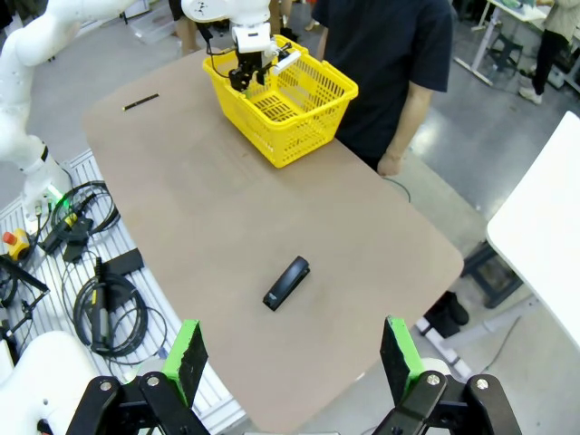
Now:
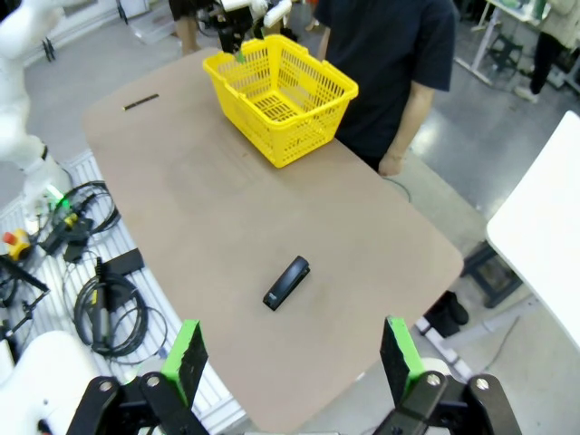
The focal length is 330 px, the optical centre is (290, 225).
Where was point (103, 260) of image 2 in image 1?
[103, 260]
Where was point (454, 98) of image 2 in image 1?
[454, 98]
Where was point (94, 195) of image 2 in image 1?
[94, 195]
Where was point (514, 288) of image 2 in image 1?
[514, 288]
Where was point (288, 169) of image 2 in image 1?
[288, 170]
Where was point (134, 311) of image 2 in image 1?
[133, 311]
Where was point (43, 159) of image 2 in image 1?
[43, 159]
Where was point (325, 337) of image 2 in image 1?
[325, 337]
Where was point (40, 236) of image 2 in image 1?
[39, 236]
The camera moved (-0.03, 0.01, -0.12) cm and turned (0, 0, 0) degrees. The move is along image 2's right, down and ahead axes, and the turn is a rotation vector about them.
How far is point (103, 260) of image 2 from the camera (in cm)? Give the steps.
Match in image 1: (103, 260)
Lens distortion: too large to triangulate
Depth by eye ≈ 84.4 cm
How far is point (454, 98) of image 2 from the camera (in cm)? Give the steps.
Match in image 1: (454, 98)
Lens distortion: too large to triangulate
Depth by eye ≈ 252.9 cm
